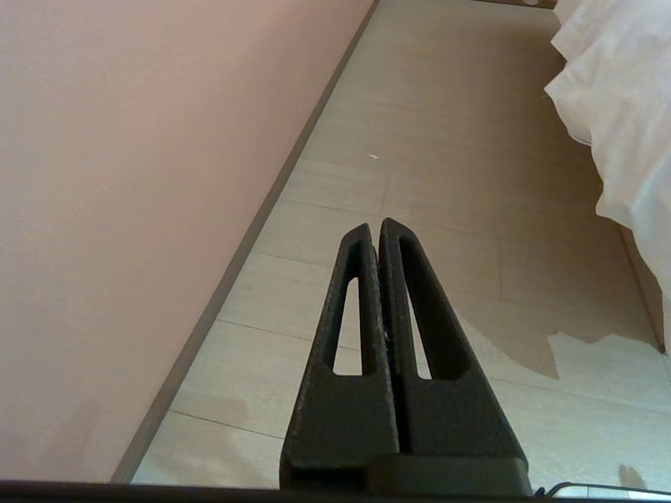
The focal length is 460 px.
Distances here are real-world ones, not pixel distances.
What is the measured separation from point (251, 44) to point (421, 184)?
58.1 cm

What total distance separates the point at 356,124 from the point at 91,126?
104.4 centimetres

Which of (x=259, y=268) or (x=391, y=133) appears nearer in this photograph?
(x=259, y=268)

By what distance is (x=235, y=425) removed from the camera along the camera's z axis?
2.425ft

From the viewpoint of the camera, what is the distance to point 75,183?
45.3cm

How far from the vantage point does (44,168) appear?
40.9cm

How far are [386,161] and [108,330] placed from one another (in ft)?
3.005

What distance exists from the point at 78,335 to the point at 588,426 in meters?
0.783

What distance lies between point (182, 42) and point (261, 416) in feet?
1.885

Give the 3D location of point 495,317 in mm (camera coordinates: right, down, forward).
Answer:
(328, 135, 908)

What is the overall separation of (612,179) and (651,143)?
0.065 metres

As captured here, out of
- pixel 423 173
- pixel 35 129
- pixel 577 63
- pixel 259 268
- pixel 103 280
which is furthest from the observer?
pixel 423 173

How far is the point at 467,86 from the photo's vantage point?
164.4cm

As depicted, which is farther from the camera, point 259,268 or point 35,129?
point 259,268

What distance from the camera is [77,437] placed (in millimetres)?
527

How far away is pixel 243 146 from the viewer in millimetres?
878

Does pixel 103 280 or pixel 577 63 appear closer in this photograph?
pixel 103 280

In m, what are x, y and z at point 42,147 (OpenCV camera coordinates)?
(-0.258, -0.092, 0.404)

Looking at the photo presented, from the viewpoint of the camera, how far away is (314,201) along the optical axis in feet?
3.748

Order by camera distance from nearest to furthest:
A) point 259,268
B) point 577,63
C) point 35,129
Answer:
point 35,129, point 577,63, point 259,268

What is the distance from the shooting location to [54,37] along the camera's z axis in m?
0.395

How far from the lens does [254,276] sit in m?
0.957

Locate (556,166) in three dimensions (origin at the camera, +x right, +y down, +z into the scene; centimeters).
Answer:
(64.1, -24.4, 130.1)
